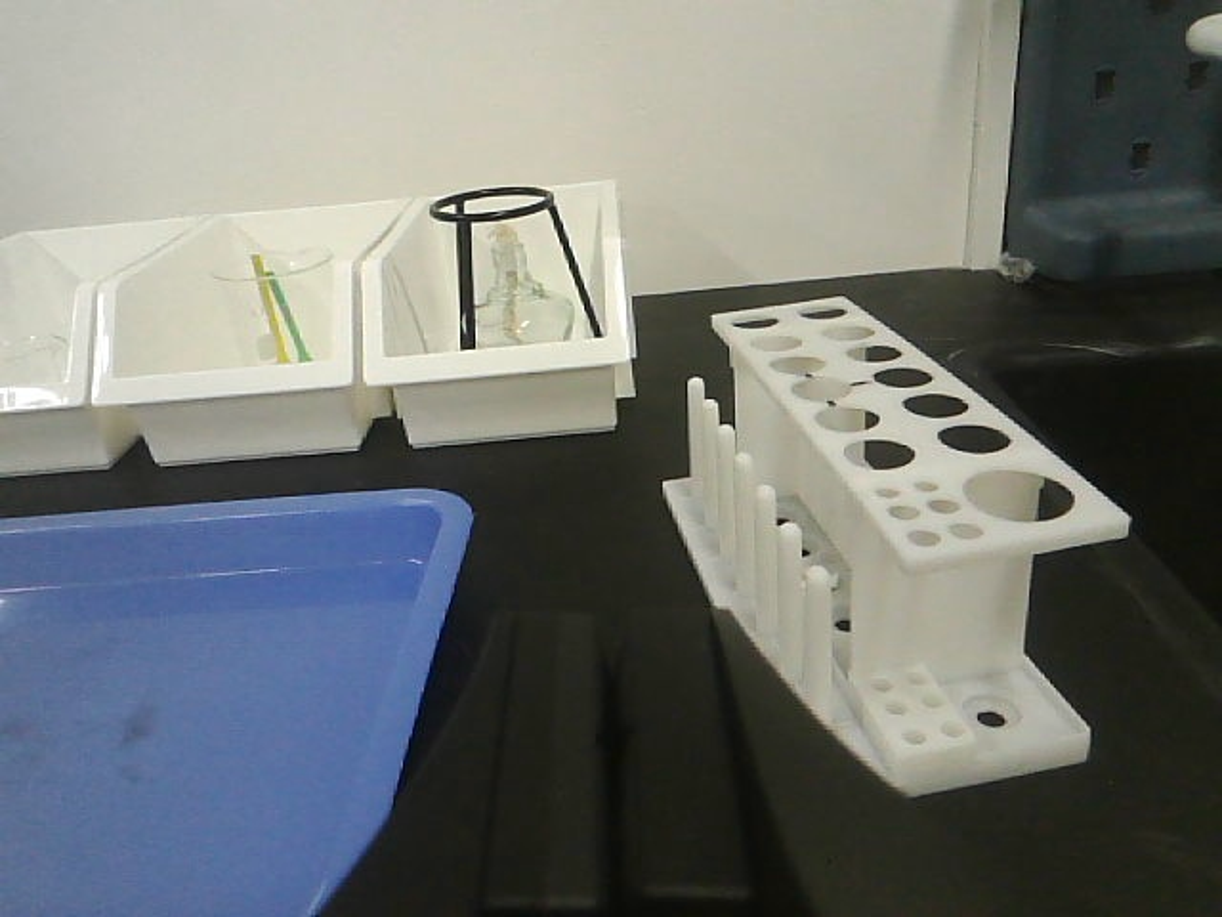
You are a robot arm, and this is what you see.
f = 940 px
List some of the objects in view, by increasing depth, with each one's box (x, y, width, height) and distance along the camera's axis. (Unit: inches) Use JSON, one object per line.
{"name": "white test tube rack", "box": [663, 298, 465, 497], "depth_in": 11.5}
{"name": "blue plastic tray", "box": [0, 491, 472, 426], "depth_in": 15.1}
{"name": "white plastic bin", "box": [361, 181, 273, 266], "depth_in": 22.2}
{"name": "black ring stand", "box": [430, 185, 173, 165], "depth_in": 24.8}
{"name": "white plastic bin", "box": [94, 201, 315, 263], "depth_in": 25.5}
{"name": "white plastic bin", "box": [0, 218, 200, 258], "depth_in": 29.3}

